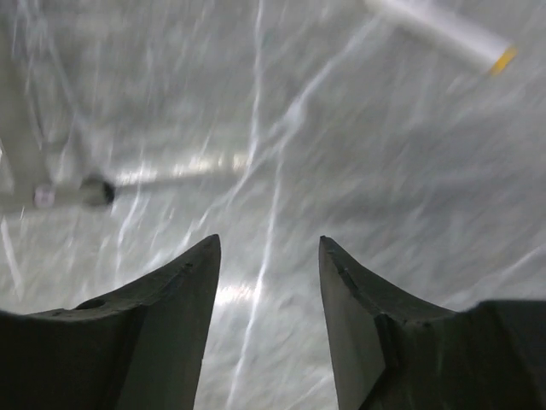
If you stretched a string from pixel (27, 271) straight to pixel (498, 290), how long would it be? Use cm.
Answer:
approx 34.1 cm
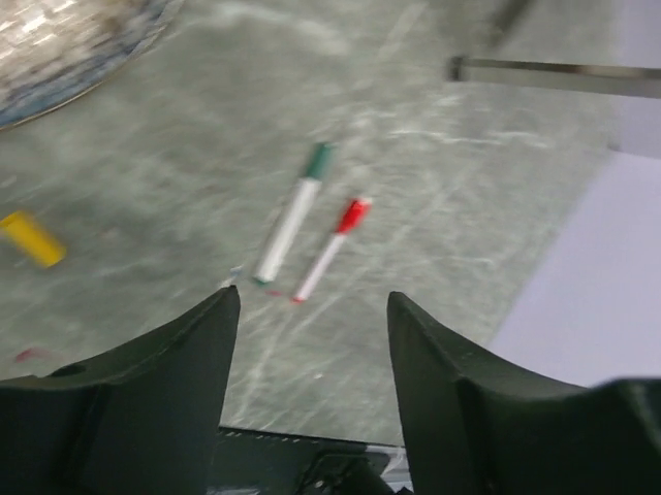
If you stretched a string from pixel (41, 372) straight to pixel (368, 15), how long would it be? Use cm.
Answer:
approx 32.6 cm
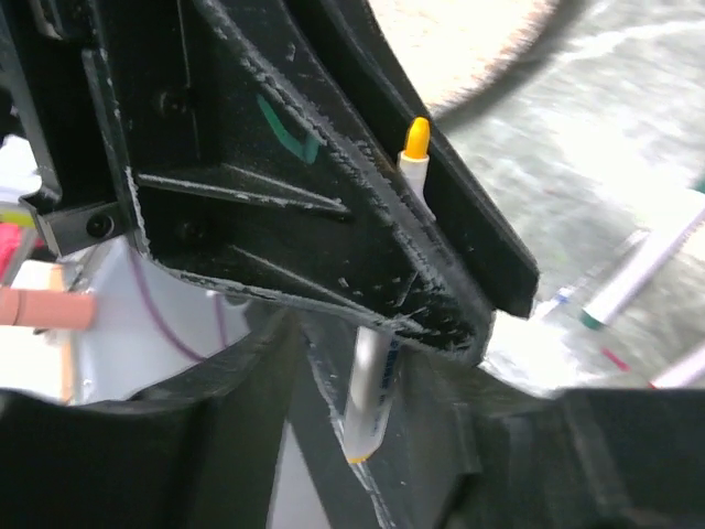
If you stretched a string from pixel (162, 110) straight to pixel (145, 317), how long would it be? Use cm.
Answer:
approx 61.2 cm
